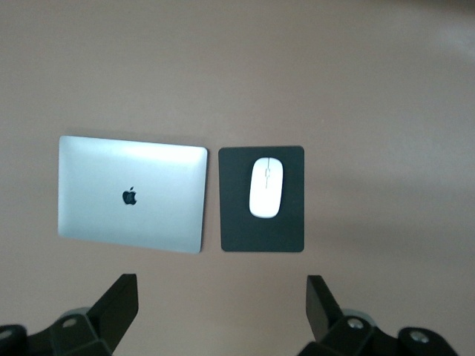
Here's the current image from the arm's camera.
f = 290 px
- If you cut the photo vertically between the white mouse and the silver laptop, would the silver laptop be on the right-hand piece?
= no
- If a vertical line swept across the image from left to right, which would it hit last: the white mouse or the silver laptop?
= the white mouse
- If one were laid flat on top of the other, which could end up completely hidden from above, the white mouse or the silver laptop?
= the white mouse
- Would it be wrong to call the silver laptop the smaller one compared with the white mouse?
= yes
